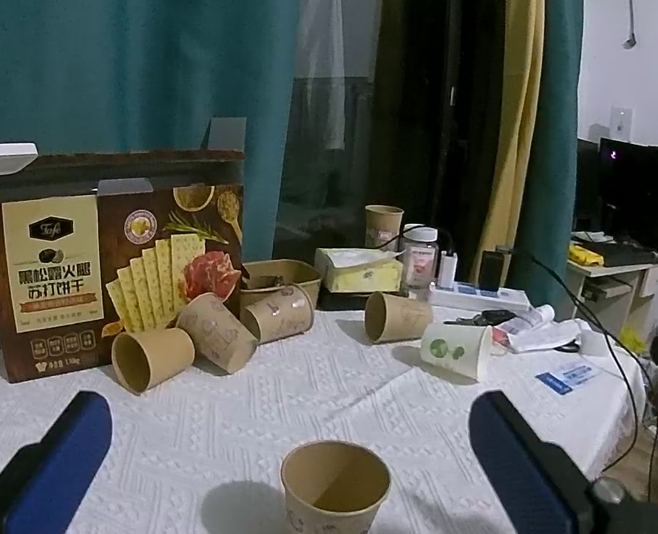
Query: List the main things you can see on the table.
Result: There are paper cups, a large brown food box, a tissue pack, a white bottle with a label, a white box, black cables and some small packets.
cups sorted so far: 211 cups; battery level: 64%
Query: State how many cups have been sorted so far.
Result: 211 cups
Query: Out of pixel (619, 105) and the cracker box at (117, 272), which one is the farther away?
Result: pixel (619, 105)
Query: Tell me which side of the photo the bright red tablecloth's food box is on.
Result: The tablecloth is white, not red, and the food box on it is on the left side.
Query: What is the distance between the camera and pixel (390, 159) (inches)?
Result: 56.7
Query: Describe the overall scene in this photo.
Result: A table covered with a white textured cloth holds several paper cups, some upright and some tipped over, along with a large brown food box and a cluster of small items. Teal and yellow curtains hang behind it by a dark window, and a desk with a dark monitor is visible at the right. Two dark blue gripper fingers reach in from the bottom corners.
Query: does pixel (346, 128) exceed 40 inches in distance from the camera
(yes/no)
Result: yes
